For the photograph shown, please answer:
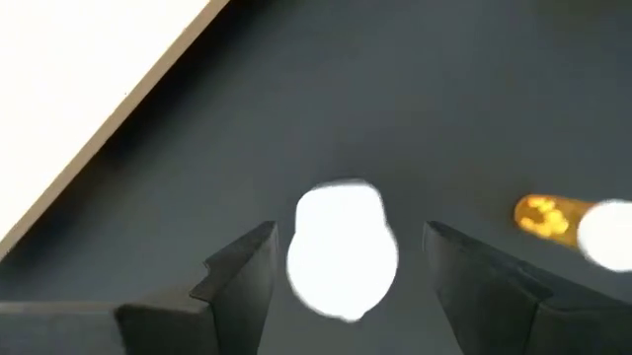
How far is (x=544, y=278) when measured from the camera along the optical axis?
64 millimetres

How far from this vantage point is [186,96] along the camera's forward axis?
20.0cm

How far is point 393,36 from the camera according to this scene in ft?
0.623

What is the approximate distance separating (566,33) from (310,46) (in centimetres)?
14.9

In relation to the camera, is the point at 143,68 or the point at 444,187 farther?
the point at 444,187

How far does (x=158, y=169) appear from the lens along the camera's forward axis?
0.667 ft

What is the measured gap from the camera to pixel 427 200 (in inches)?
7.66

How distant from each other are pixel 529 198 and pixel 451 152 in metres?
0.052

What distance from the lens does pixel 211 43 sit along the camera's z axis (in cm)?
19.7

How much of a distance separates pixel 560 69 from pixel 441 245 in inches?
6.57

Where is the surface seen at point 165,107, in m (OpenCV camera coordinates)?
(-0.097, -0.046, 0.201)

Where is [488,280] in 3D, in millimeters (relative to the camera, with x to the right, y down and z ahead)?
(37, 22, 69)

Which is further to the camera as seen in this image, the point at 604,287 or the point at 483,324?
the point at 604,287

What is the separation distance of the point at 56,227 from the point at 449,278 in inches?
9.58

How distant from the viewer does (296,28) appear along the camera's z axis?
19.3 cm

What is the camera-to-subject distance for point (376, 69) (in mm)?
192

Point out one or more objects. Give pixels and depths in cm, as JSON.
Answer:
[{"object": "white bottle", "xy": [340, 246], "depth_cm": 12.1}]

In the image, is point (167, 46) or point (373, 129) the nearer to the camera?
point (167, 46)
